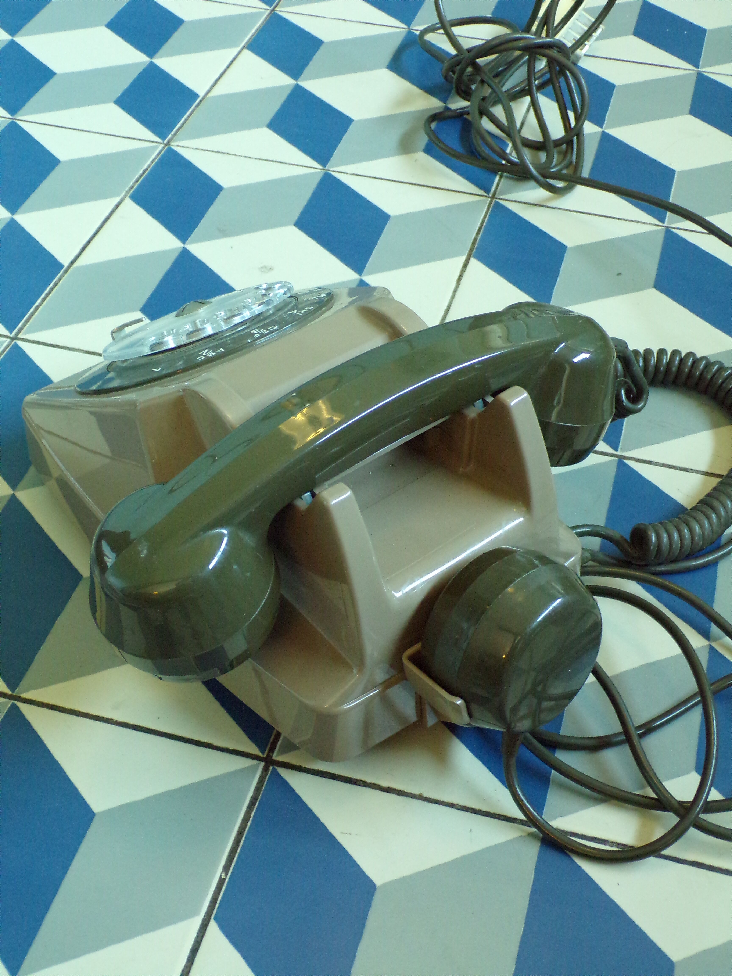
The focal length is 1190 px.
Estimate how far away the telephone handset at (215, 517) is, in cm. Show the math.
Edges: (98, 627), (601, 327)
Physical size ≈ 20.3 cm
Size in the image = √((601 − 98)² + (627 − 327)²) = 586 px
Depth = focal length × physical size / size in the image = 1190 × 20.3 / 586 = 41.2 cm
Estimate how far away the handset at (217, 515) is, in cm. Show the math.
Edges: (100, 631), (602, 328)
Physical size ≈ 20.3 cm
Size in the image = √((602 − 100)² + (631 − 328)²) = 586 px
Depth = focal length × physical size / size in the image = 1190 × 20.3 / 586 = 41.2 cm
